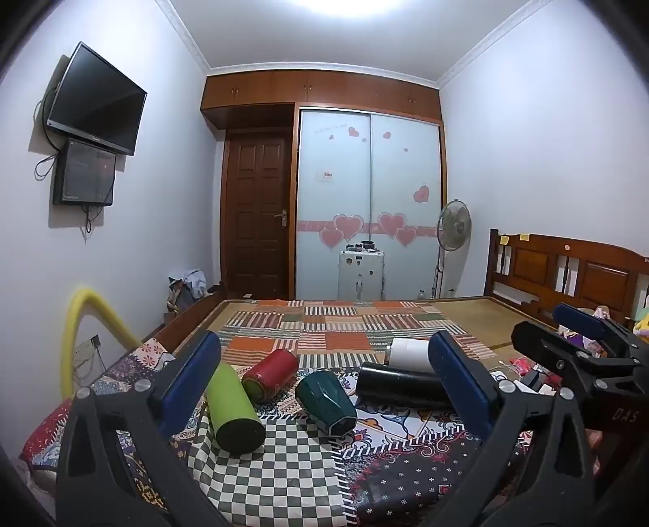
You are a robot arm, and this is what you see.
As far as I can tell, pixel (x=114, y=320) is 1.00 m from the camera.
From where the picture was taken, pixel (x=174, y=257) is about 1.86 m away.
Looking through the camera, pixel (x=155, y=99) is about 1.18 m away.
As far as I can tell, pixel (x=334, y=191) is 2.25 m from the camera.
